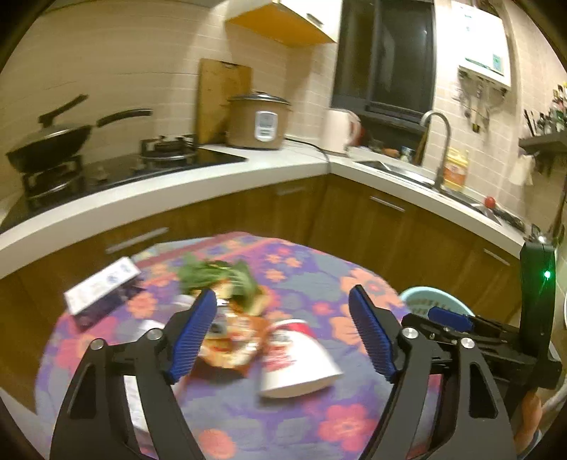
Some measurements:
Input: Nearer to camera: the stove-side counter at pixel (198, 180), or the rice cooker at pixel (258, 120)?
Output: stove-side counter
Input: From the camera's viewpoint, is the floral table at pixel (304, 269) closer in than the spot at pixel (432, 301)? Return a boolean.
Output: true
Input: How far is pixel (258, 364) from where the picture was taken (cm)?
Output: 22.3
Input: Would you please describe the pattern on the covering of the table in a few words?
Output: Colourful flowers on purple
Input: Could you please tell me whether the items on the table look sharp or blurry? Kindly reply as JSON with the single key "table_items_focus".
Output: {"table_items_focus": "blurry"}
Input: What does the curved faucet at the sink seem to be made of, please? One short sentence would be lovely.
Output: The faucet seems to be made of metal.
